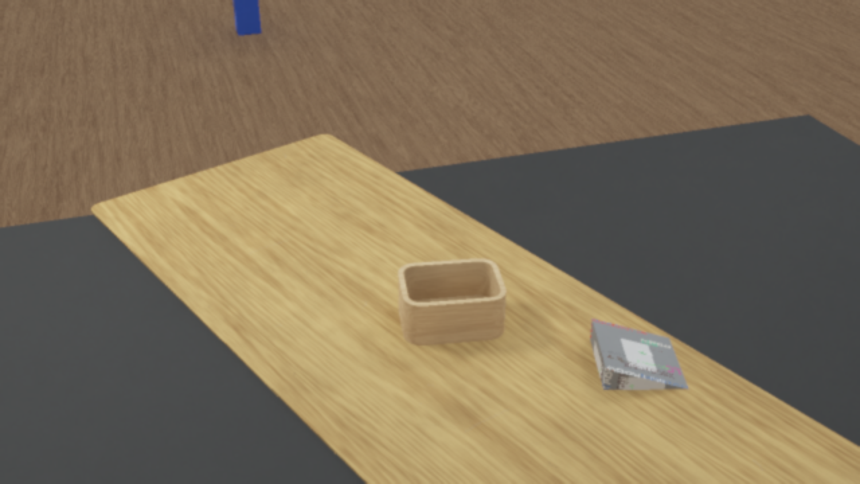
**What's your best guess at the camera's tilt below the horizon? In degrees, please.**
31

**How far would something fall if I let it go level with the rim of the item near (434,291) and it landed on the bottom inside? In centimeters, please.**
2.9

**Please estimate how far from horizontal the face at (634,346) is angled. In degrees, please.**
17

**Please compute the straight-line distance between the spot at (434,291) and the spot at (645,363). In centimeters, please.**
15.7

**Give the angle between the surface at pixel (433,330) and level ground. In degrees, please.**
90

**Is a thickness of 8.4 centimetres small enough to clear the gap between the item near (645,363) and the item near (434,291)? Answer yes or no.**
no

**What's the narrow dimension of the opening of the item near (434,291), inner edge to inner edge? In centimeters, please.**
4.6

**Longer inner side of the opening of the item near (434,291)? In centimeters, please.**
6.3

